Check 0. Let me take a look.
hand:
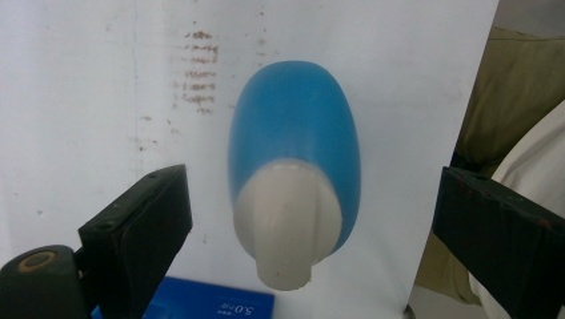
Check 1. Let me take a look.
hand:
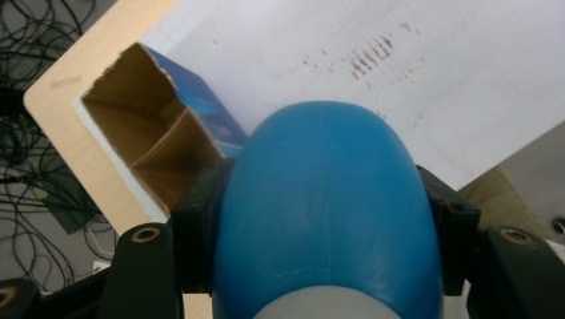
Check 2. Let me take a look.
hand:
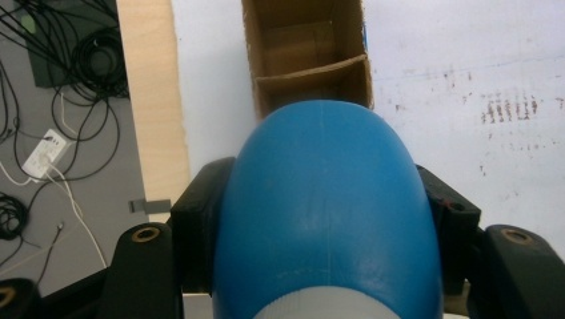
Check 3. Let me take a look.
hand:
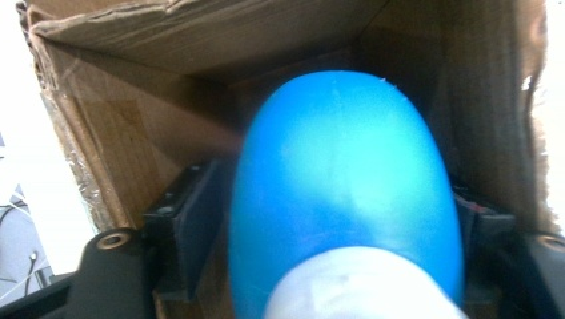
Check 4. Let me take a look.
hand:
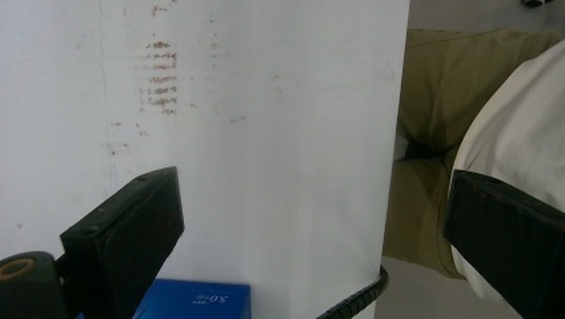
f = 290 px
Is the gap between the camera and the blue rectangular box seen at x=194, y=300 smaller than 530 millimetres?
Yes
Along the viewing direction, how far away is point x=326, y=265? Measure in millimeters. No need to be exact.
310
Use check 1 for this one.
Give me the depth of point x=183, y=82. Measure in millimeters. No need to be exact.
350
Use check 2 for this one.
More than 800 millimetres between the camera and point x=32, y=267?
Yes
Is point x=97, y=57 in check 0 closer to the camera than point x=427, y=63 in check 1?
Yes
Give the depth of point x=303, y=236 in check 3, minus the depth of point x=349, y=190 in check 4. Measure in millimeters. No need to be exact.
-233
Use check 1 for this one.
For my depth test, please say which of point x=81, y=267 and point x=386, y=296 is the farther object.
point x=81, y=267
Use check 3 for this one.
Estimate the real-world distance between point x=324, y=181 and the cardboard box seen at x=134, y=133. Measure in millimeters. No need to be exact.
77
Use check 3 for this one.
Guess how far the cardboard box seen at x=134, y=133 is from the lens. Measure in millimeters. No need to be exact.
106
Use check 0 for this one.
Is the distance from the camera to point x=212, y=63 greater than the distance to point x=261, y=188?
Yes
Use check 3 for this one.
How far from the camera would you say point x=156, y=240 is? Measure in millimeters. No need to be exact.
68
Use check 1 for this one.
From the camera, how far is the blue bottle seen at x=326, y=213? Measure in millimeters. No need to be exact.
67
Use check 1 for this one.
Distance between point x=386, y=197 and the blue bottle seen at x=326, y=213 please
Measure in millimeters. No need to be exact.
16
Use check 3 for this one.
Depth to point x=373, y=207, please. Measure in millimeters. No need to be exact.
64
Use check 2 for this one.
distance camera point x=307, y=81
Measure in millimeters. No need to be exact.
301
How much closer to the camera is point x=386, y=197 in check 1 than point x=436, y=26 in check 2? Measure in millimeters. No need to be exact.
319
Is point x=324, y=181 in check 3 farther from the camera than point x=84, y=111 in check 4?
No
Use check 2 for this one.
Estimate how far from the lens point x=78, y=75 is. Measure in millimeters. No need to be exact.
1141
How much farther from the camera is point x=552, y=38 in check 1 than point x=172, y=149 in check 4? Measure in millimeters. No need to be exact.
94
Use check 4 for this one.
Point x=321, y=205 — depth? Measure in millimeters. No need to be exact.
305
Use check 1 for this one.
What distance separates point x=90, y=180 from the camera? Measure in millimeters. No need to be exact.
534
